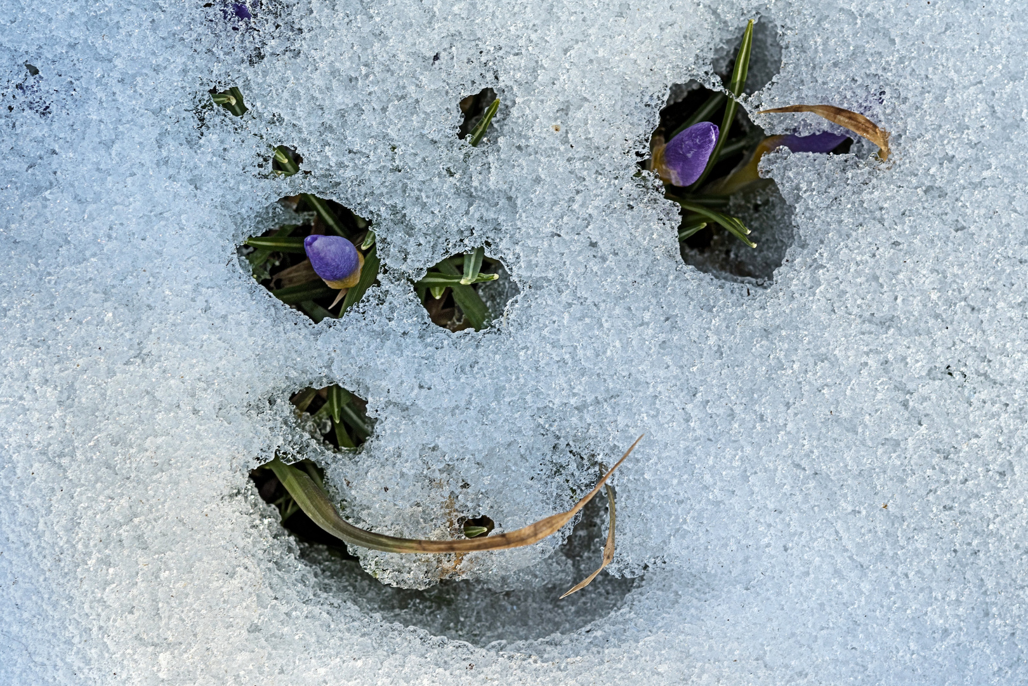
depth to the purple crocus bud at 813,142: 35.9 centimetres
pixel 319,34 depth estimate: 34.4 centimetres
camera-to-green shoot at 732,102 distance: 37.5 centimetres
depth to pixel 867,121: 34.6 centimetres
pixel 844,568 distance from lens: 35.9 centimetres
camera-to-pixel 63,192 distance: 34.4 centimetres
